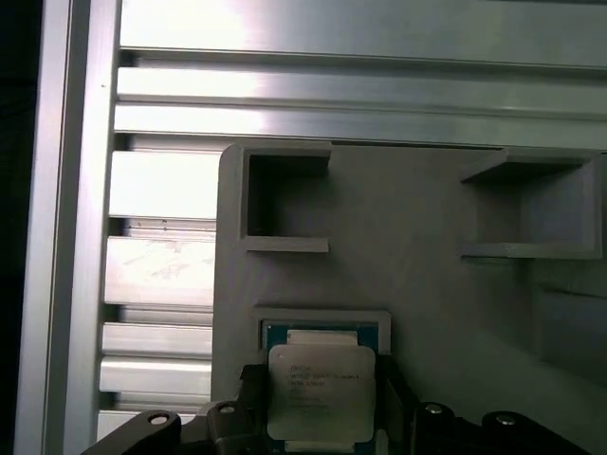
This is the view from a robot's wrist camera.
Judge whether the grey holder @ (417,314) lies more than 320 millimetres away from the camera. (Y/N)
N.

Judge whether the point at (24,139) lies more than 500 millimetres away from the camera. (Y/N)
Y.

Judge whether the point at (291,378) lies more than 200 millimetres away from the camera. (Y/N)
N.

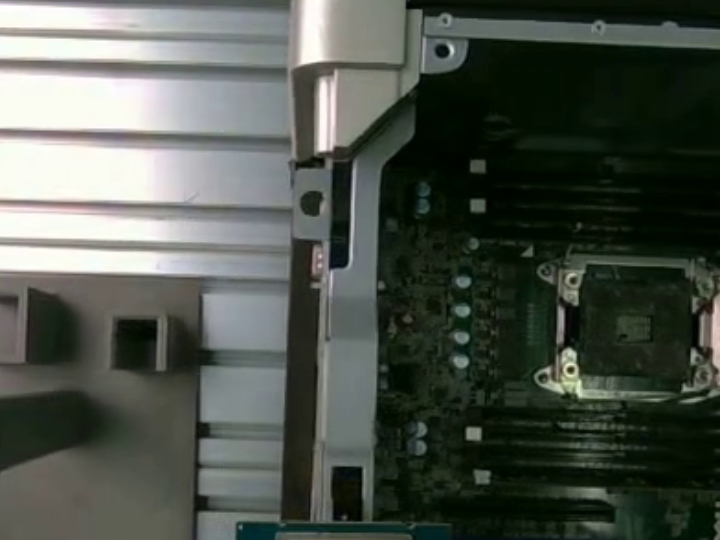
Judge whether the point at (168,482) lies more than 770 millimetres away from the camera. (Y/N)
N.

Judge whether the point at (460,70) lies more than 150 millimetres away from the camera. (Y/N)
Y.

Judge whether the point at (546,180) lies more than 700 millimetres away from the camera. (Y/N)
N.

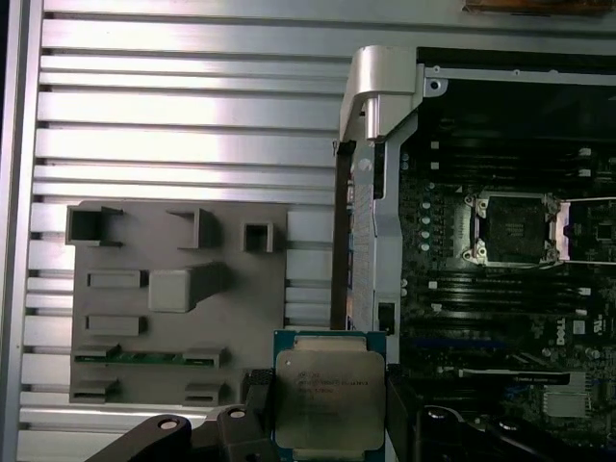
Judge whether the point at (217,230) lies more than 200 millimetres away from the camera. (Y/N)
Y.

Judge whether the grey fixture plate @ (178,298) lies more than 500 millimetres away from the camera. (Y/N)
N.

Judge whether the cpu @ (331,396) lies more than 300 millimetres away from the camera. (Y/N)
N.

